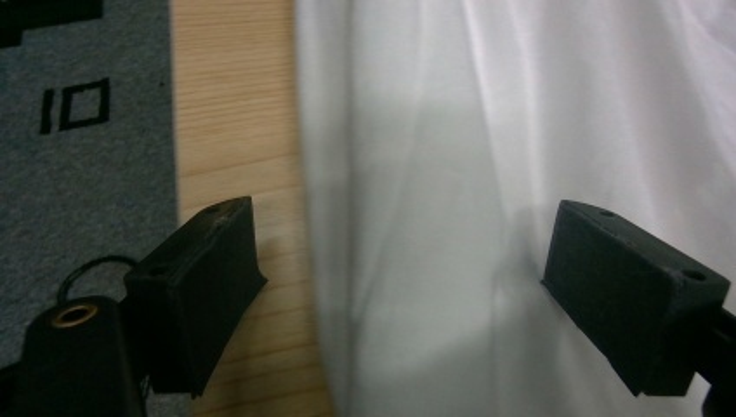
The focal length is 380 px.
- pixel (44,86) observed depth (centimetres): 95
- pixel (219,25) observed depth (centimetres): 14
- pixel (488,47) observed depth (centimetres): 13
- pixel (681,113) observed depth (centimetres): 12
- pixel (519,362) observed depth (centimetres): 10
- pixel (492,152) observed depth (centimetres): 12
